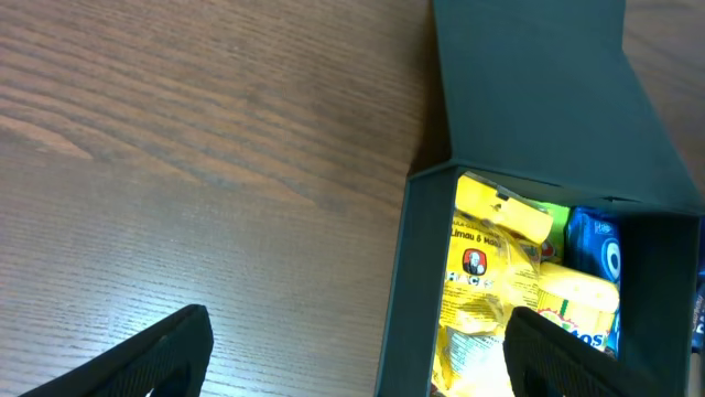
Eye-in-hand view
Range to the surface at [300, 195]?
About 27.5 cm.
What's the distance to the surface at [510, 20] from the camera position?
About 31.1 cm.
The surface at [556, 45] — depth?
About 31.1 cm.
